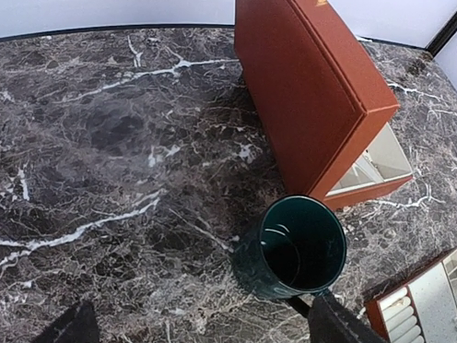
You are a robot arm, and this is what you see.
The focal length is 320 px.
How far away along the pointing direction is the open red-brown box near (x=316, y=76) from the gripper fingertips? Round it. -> Approx. 14 centimeters.
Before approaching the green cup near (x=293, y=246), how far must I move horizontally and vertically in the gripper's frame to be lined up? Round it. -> 10 centimeters right, 14 centimeters down.
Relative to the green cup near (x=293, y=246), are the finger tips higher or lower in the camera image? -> Lower.
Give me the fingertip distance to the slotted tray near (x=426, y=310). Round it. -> Approx. 39 centimeters.
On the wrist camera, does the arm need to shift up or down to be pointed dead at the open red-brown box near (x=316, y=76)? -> Up.
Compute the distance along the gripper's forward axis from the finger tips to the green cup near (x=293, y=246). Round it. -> Approx. 19 centimeters.
